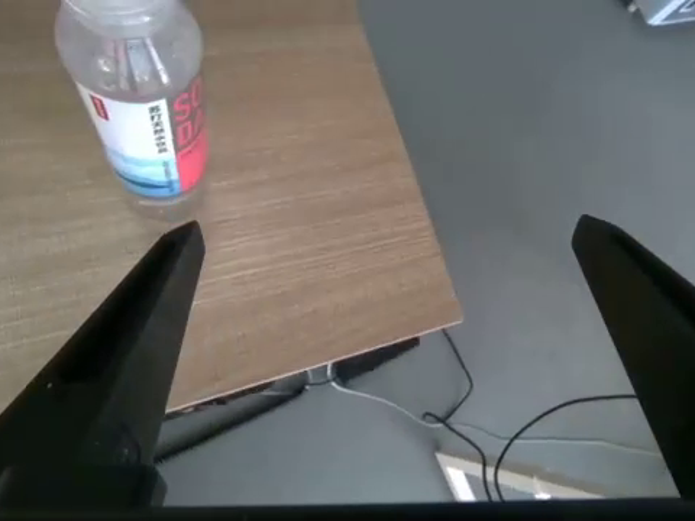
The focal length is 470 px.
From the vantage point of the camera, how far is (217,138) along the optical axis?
1.174 ft

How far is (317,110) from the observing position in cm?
38.8

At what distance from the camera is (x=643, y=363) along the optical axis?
0.09 meters

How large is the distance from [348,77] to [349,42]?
3.7 cm

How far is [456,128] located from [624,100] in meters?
0.68

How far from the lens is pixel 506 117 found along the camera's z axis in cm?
145.0

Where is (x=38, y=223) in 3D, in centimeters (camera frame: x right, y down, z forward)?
(-20.3, -2.4, 30.6)

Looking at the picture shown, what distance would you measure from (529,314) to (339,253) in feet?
3.48

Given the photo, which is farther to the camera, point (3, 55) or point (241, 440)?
point (241, 440)

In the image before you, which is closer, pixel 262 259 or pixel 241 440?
pixel 262 259

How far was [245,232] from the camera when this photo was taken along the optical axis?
343 mm

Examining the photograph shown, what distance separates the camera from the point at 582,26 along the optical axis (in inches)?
65.33

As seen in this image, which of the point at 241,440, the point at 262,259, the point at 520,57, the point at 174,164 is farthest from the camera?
the point at 520,57

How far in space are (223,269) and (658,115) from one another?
179.7 cm

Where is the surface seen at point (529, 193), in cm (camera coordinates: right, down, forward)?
(54.2, -20.2, 139.7)

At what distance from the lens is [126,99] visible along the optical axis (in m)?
0.19

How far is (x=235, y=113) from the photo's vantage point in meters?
0.37

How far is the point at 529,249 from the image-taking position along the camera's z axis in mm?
1343

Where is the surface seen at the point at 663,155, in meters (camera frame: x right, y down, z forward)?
(1.059, -0.352, 1.553)

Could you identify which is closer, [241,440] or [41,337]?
[41,337]

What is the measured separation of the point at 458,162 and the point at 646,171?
0.67m

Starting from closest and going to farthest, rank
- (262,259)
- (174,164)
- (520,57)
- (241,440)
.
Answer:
(174,164), (262,259), (241,440), (520,57)

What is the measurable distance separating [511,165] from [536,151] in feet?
0.36
